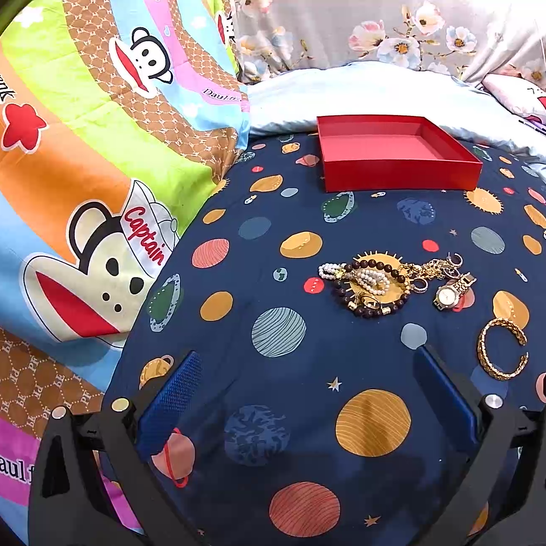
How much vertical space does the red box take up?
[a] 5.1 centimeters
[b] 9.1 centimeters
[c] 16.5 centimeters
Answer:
a
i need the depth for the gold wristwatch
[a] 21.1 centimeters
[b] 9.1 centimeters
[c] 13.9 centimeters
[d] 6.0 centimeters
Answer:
a
